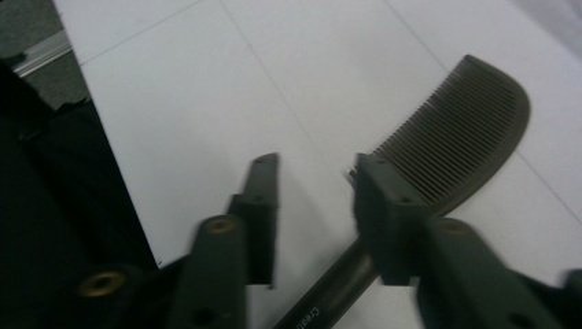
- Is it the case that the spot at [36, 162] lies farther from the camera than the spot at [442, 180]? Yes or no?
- Yes.
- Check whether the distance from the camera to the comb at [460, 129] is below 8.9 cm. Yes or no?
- No.
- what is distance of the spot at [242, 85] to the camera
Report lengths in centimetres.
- 18.9 cm.
